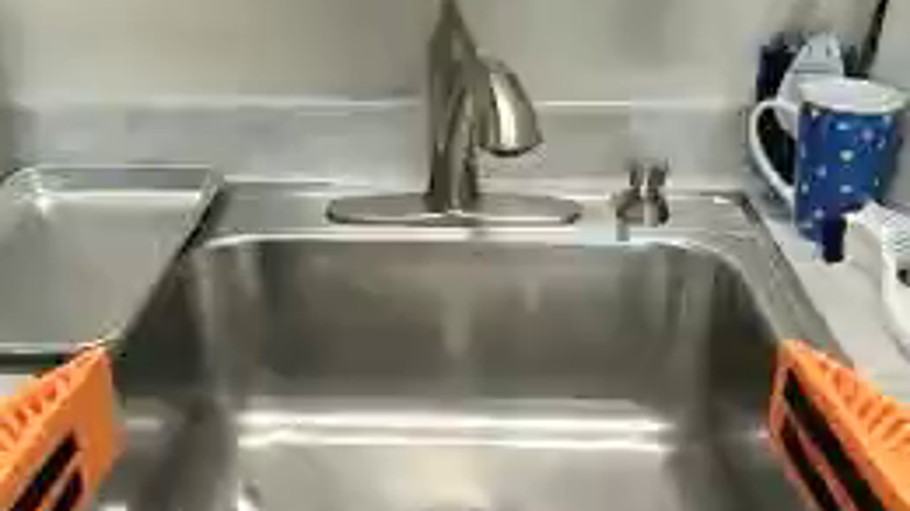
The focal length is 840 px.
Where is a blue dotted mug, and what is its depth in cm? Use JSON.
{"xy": [852, 117], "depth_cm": 73.8}
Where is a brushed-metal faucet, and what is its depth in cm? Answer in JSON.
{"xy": [481, 106], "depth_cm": 62.9}
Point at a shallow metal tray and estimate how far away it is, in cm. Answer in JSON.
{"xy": [43, 274], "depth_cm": 77.4}
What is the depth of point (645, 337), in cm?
84.5
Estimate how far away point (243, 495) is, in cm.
80.0
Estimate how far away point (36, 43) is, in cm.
91.9
